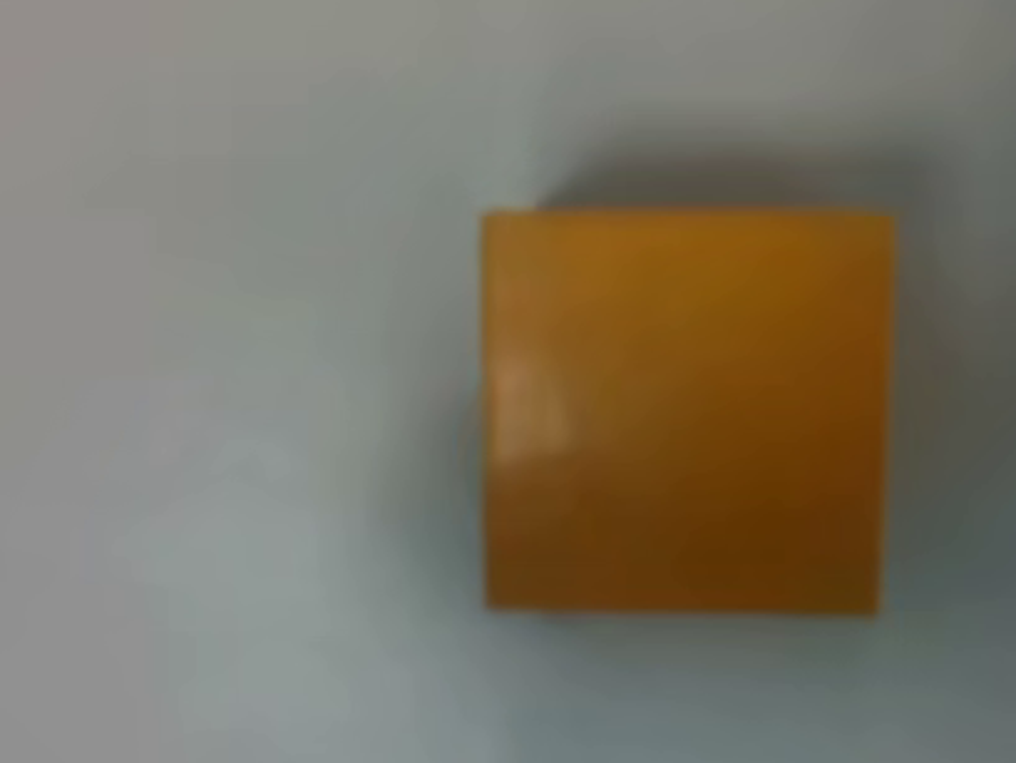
Question: gripper aperture needed for the orange block at pixel (689, 364) in metres? Leave out the unit.
Answer: 0.042

Question: How far back from the lens is the orange block at pixel (689, 364) in metres? Leave out the unit.
Answer: 0.157

